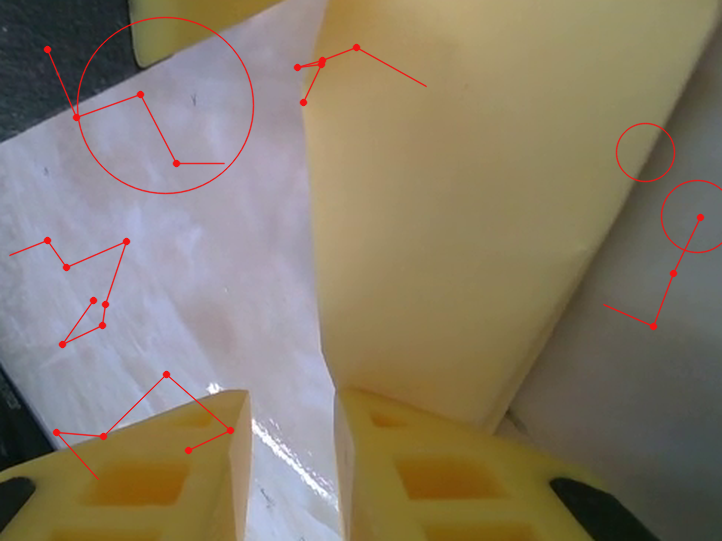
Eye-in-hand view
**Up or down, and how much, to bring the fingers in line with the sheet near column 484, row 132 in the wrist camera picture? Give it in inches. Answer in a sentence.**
Aligning the fingers with the sheet near column 484, row 132, as seen in the wrist camera, takes a vertical move of 1.9in up.

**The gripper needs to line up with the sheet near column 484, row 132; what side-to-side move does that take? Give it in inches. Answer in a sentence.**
The left/right gap between the gripper fingers and the sheet near column 484, row 132 measures 0.9in right.

